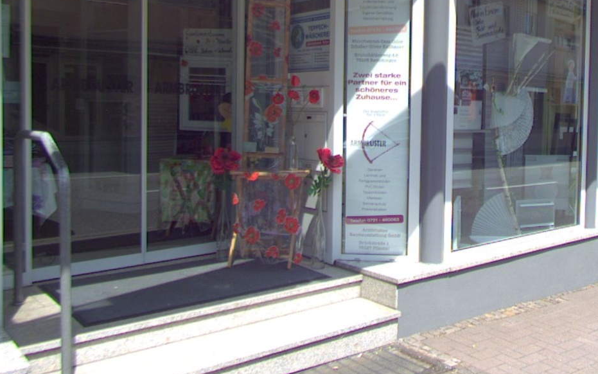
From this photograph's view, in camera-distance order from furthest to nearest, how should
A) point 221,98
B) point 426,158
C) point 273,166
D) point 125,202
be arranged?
1. point 125,202
2. point 221,98
3. point 273,166
4. point 426,158

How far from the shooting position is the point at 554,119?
240 inches

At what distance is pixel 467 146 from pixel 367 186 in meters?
1.54

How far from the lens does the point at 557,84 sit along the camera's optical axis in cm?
586

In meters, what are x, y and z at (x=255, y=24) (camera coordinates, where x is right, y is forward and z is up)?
(-0.32, 4.71, 1.16)

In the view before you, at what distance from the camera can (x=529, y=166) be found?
551cm

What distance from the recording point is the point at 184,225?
221 inches

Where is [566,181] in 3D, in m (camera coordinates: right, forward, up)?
(2.39, 5.52, 0.04)

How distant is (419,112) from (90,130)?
4218 millimetres

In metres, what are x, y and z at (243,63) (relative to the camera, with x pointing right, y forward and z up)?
(-0.46, 5.34, 1.00)

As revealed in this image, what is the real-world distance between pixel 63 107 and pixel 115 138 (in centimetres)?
106

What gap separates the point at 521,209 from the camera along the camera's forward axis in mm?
5329

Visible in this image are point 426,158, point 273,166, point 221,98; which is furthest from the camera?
point 221,98

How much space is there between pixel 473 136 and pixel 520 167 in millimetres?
624

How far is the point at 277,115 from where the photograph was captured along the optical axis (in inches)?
182

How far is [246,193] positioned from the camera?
4648 mm

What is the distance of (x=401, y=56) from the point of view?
4.22 meters

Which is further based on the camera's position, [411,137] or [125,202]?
[125,202]

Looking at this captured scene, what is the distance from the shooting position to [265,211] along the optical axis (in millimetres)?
4656

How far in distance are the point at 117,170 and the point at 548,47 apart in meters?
4.57

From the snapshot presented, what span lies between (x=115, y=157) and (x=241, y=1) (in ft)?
9.62

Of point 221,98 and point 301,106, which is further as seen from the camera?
point 221,98

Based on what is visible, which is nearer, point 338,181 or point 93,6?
point 338,181
